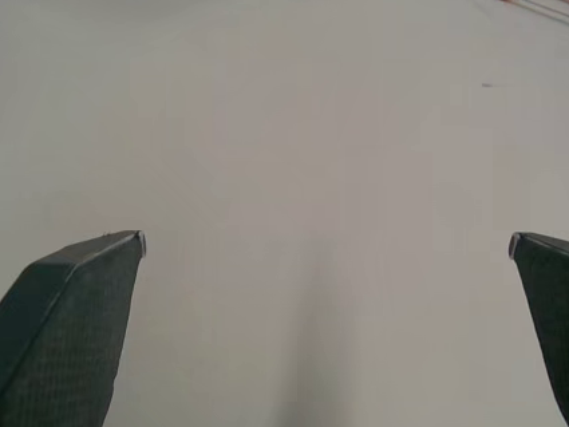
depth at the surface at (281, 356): 179 mm
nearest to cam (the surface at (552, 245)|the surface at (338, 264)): The surface at (552, 245)
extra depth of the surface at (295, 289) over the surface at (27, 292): 131 mm
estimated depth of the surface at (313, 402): 170 mm
